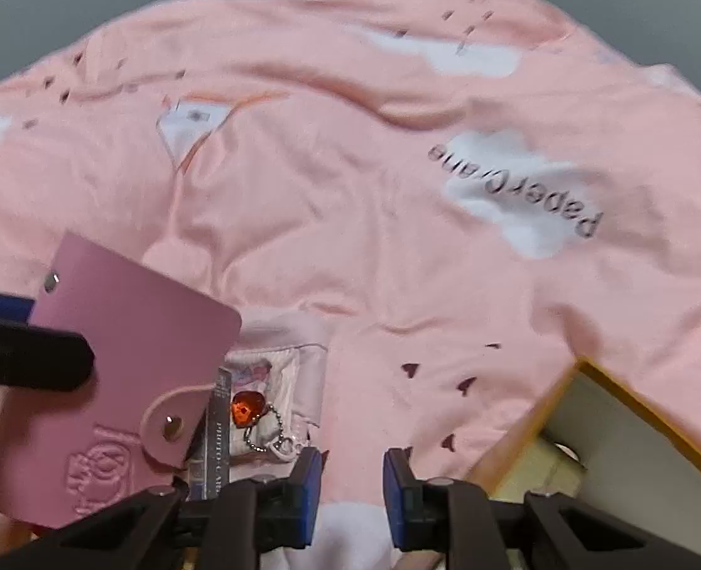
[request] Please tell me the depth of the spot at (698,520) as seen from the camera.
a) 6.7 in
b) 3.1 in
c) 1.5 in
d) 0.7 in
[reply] a
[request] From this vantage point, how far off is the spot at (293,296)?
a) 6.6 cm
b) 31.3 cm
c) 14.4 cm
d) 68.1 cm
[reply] b
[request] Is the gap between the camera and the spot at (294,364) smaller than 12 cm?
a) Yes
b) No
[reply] b
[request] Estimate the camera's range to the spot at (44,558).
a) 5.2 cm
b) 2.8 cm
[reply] a
